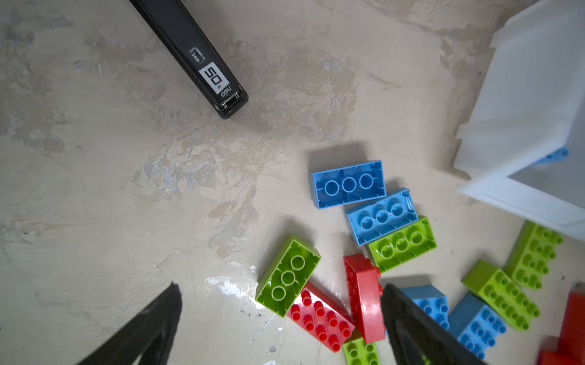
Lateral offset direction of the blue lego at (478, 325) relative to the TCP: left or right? right
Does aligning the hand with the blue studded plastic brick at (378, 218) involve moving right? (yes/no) Yes.
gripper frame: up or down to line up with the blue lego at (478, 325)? down
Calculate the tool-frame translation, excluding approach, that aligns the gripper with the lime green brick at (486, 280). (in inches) 8.1 right / 3.6 down
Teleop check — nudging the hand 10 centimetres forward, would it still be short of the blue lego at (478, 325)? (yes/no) No.
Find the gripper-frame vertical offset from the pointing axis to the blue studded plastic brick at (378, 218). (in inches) 1.5 down
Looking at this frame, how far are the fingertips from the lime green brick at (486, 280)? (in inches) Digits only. 9.3
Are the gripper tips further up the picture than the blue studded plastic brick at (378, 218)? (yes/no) No.
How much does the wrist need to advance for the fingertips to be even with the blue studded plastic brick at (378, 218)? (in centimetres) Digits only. 10.2
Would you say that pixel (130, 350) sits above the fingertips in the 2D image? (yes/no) No.
